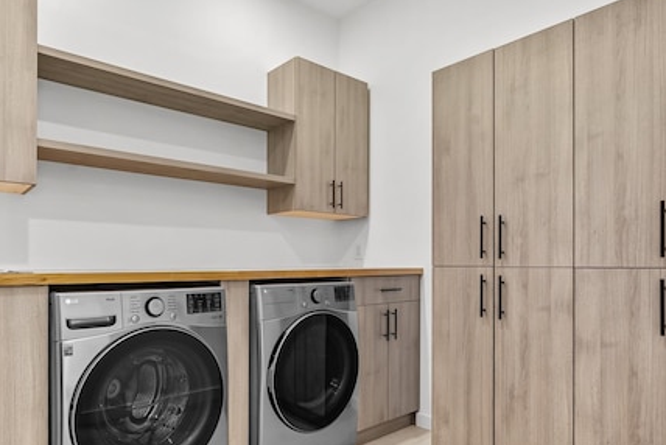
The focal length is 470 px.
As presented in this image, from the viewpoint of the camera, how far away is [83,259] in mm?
2295

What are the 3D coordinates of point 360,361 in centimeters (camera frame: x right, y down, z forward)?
(15, 79, 260)

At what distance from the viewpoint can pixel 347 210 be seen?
3.31m

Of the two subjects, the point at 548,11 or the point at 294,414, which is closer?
the point at 294,414

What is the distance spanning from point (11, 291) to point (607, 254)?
212 centimetres

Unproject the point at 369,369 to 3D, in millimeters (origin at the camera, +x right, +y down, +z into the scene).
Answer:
(204, 856, 2669)

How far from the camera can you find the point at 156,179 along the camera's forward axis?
8.60 ft

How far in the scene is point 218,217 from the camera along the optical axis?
2.91 m

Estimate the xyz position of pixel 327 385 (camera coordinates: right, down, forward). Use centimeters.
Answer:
(-3, 84, 235)

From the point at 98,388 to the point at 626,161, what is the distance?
206 cm

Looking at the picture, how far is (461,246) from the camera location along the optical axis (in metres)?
2.26

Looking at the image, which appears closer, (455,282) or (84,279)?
(84,279)

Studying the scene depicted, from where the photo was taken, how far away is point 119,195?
96.9 inches

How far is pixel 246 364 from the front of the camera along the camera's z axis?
2.00 metres

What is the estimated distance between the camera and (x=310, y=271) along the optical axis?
2311mm

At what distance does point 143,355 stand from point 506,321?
1.53 meters

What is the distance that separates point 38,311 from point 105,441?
51 cm

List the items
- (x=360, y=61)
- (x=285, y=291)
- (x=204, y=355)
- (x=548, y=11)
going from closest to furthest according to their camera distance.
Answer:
1. (x=204, y=355)
2. (x=285, y=291)
3. (x=548, y=11)
4. (x=360, y=61)

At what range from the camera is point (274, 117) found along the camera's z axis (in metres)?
2.95

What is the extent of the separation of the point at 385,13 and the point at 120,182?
2.24 metres

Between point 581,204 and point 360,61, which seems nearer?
point 581,204

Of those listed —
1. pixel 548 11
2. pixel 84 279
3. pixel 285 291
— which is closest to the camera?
pixel 84 279

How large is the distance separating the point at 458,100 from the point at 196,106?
1423 mm
